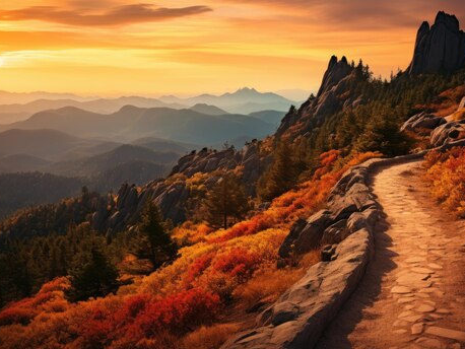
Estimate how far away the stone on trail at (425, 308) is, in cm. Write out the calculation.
Edges: (415, 307), (435, 309)
Physical size ≈ 39.7 cm
Apparent size = √((435 - 415)² + (309 - 307)²) = 20 px
Focal length ≈ 360 px
Distance from the camera = focal length × physical size / apparent size = 360 × 39.7 / 20 = 714.6 cm
